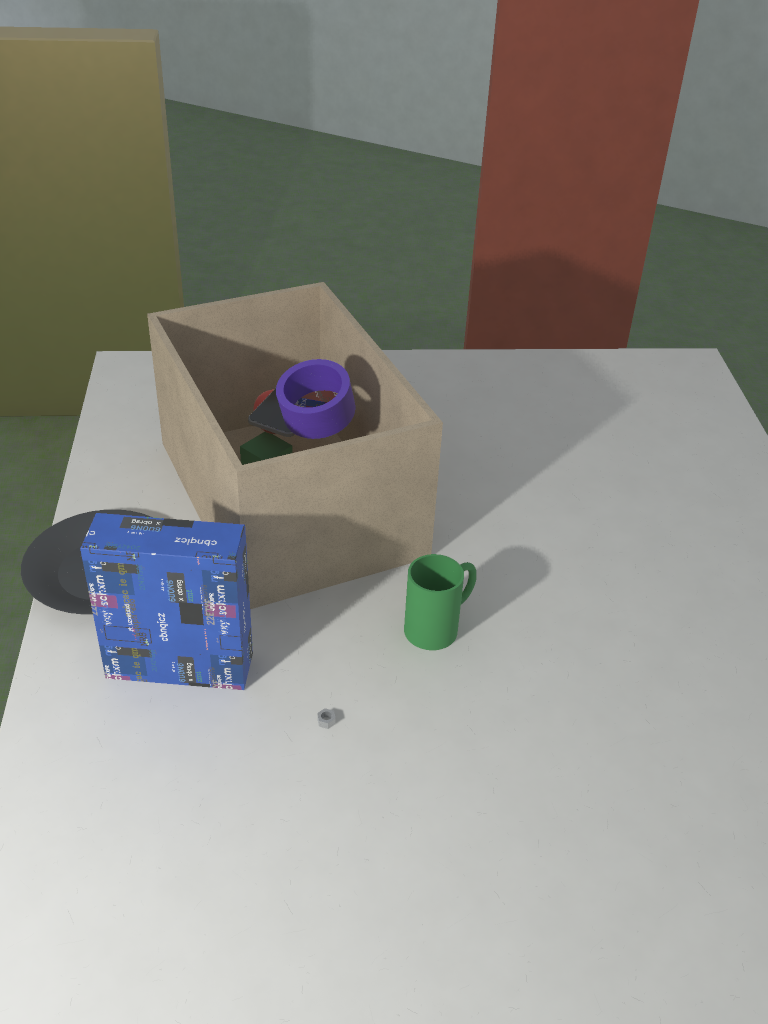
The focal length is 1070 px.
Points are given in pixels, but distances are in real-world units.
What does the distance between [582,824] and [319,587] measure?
0.449 m

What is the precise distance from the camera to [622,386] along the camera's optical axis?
69.89 inches

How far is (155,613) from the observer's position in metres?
1.175

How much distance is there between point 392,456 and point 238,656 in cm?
30.0

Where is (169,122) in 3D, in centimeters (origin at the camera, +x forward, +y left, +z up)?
(506.4, 101.2, 183.8)

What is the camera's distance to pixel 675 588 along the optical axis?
55.34 inches

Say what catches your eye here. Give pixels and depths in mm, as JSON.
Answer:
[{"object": "box", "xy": [170, 600], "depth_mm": 1160}]

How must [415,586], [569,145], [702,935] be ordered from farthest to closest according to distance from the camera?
[569,145] > [415,586] > [702,935]

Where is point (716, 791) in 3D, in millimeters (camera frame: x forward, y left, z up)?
(1162, -360, -303)

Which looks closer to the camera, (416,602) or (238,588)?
(238,588)

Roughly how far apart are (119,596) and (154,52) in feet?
6.085

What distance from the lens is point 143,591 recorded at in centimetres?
115.4

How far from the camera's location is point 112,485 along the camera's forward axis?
152.7 centimetres

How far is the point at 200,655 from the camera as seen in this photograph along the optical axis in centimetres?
121.3

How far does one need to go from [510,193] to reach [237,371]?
3.609ft

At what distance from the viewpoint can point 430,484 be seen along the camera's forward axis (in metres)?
1.349

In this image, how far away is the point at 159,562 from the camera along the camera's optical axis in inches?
44.28

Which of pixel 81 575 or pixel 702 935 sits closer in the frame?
pixel 702 935
